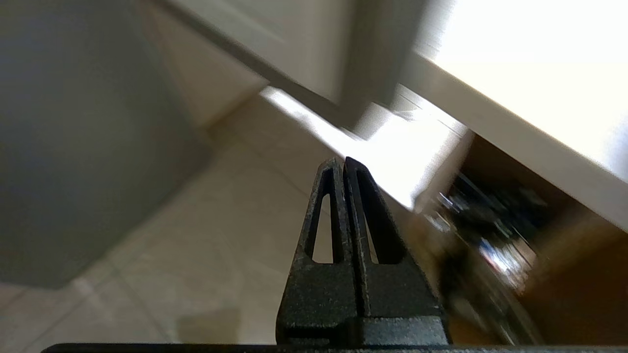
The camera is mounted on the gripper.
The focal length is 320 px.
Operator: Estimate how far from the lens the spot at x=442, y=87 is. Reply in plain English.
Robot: Depth: 0.329 m.
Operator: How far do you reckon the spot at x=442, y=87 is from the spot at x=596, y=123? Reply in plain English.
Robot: About 0.136 m, straight-line.
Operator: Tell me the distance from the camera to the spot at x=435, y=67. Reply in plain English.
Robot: Looks like 0.323 m.
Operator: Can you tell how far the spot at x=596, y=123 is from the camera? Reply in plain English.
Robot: Its depth is about 0.281 m.
